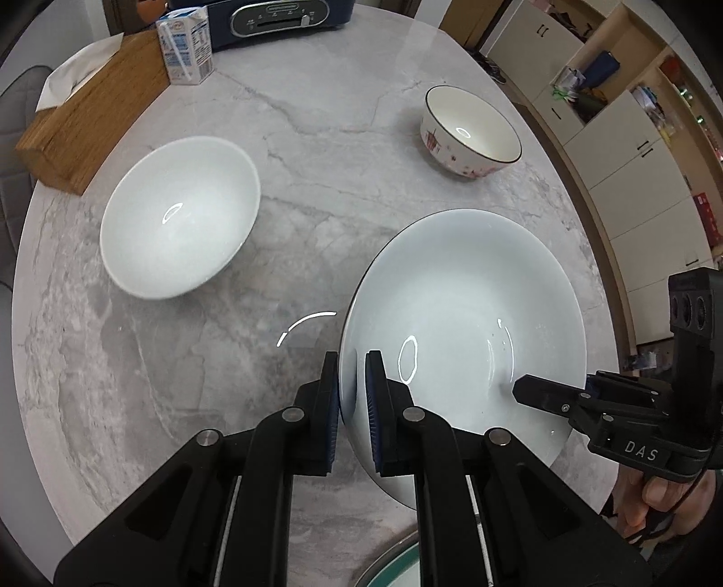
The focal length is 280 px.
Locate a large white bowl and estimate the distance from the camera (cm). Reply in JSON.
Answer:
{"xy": [465, 316], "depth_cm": 17.9}

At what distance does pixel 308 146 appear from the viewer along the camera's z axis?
27.6 cm

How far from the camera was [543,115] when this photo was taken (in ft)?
6.71

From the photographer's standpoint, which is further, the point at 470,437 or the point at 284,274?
the point at 284,274

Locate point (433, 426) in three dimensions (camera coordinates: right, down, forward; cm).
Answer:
(2.3, 3.9, 7.0)

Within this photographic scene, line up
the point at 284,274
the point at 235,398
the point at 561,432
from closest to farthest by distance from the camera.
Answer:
the point at 561,432 → the point at 235,398 → the point at 284,274

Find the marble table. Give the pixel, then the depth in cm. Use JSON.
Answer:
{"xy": [316, 135], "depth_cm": 28.2}

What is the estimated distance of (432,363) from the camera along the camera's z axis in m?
0.17

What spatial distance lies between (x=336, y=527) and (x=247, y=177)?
31.1 cm

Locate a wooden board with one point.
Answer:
[91,108]

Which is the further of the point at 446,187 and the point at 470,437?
the point at 446,187

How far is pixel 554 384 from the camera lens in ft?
0.46

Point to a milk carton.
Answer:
(185, 45)

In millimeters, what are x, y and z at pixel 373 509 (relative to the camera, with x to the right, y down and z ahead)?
(17, 197, 193)

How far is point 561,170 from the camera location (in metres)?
1.90

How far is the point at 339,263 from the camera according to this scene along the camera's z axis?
9.73 inches

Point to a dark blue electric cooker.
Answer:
[280, 17]

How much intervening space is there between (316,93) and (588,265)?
486 millimetres

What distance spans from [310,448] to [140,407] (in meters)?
0.22

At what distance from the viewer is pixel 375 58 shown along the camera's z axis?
14.10 inches

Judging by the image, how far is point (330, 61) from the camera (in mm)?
332

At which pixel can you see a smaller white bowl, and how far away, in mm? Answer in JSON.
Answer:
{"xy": [179, 216], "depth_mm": 209}

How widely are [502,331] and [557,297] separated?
0.165 ft
